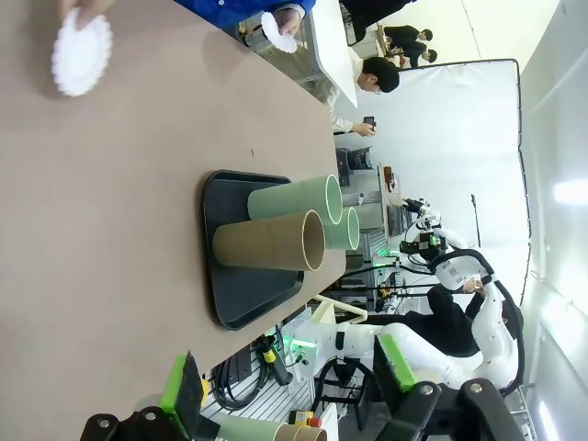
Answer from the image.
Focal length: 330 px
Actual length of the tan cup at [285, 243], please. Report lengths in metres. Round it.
0.17 meters

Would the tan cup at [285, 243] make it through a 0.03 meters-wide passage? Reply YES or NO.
NO

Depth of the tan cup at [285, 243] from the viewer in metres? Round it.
0.44 meters

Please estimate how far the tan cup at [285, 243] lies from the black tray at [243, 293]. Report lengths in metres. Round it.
0.18 meters

